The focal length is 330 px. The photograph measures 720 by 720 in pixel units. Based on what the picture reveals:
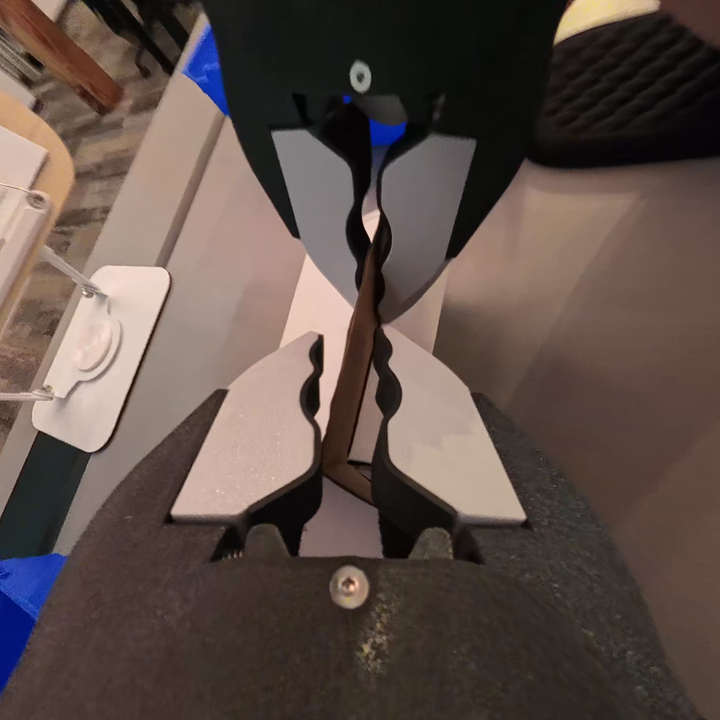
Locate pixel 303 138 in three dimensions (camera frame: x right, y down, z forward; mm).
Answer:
(-18, -70, 103)

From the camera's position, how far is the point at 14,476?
15.74 inches

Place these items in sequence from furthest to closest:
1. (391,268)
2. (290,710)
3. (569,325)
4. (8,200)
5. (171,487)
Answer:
(8,200) → (569,325) → (391,268) → (171,487) → (290,710)

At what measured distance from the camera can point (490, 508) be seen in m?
0.066

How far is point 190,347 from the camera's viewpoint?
1.151ft

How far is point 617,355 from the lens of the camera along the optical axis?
212 mm

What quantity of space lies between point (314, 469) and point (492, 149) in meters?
0.098

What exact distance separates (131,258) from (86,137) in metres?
2.922

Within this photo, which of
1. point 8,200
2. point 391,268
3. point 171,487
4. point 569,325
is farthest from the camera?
point 8,200

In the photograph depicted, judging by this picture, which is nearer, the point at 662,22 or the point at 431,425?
the point at 431,425

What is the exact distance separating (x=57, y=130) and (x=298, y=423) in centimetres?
395.2

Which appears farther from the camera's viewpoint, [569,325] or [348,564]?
[569,325]

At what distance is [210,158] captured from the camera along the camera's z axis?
1.428ft

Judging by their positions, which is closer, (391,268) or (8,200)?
(391,268)

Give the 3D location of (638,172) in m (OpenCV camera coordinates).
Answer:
(0.198, -0.134, 0.237)

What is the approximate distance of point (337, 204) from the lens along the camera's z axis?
117 mm

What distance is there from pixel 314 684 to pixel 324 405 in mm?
237

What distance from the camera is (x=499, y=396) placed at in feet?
0.754

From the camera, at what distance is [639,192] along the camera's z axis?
0.764 ft

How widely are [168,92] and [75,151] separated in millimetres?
2734

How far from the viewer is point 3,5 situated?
5.689 ft

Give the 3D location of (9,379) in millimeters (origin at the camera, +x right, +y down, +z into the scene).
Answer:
(-2004, 110, 1840)

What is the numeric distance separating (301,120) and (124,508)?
0.367 ft
